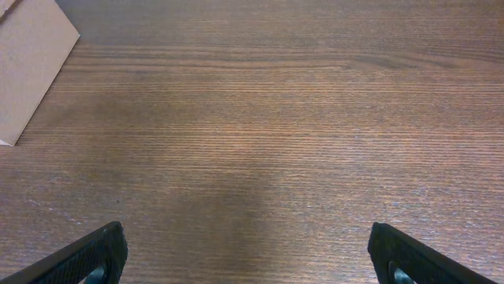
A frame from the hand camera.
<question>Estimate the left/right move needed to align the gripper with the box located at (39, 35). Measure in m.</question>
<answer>Something like 0.183 m left.</answer>
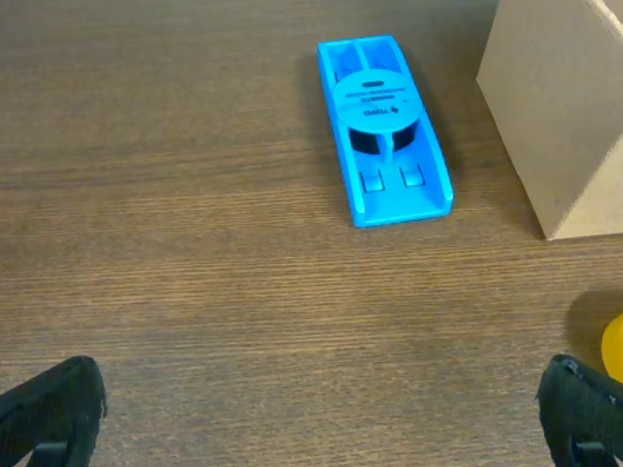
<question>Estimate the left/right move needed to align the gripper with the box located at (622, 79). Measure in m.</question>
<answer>Something like 0.112 m right.</answer>
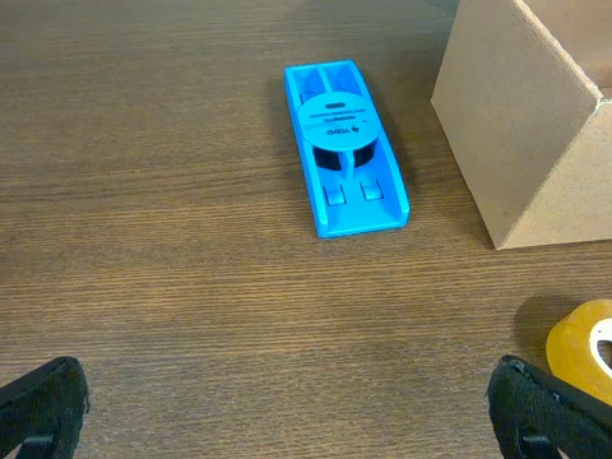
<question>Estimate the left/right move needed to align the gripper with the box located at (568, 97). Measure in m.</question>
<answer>Something like 0.111 m right.</answer>
